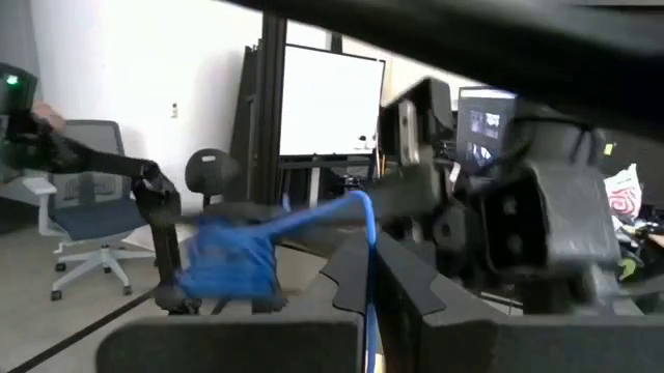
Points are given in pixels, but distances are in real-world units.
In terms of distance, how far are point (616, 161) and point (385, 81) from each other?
2058 mm

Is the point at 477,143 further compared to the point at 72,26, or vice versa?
the point at 72,26

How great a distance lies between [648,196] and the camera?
2.657m

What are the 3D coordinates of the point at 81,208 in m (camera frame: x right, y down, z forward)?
(-1.812, 0.151, 2.334)

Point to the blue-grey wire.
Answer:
[369, 220]

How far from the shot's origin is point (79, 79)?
2504 mm

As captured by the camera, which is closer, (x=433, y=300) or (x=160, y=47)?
(x=433, y=300)

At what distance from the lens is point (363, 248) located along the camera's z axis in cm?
8.8

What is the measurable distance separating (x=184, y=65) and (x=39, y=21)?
1.007m

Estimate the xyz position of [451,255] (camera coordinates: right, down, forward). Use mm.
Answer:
(62, 37, 183)

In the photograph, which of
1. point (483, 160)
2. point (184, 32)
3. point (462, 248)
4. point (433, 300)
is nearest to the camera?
point (433, 300)

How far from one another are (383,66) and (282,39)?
8.847 ft

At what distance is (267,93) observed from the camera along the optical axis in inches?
23.78

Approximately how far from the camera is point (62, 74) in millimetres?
2516

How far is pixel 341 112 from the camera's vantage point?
9.889ft

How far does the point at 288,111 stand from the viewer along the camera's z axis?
2.768 meters

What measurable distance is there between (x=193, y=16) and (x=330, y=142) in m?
1.492

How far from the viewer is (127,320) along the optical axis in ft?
6.491
